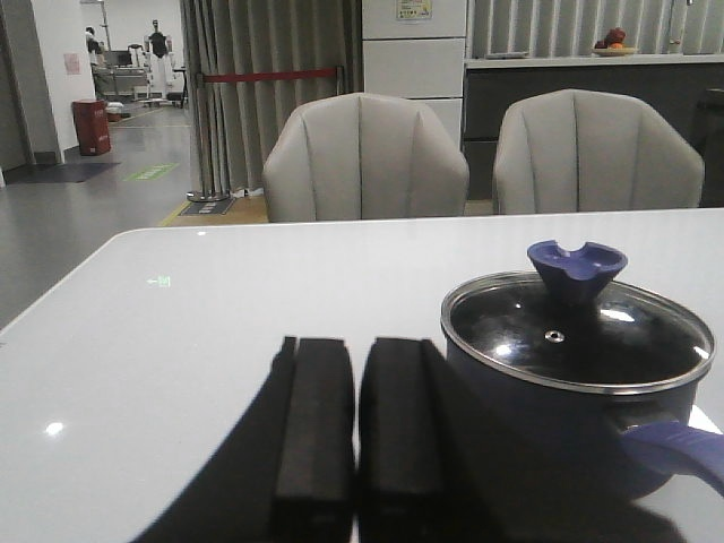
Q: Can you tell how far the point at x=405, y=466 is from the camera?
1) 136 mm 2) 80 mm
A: 2
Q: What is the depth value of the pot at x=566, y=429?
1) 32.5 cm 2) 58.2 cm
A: 1
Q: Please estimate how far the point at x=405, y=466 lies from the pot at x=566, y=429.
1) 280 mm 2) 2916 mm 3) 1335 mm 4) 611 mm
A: 1
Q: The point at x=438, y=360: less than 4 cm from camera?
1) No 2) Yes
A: 1
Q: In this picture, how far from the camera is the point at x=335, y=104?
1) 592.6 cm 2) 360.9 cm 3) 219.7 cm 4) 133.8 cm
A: 4
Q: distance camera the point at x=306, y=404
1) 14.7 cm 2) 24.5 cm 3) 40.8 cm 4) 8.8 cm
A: 4
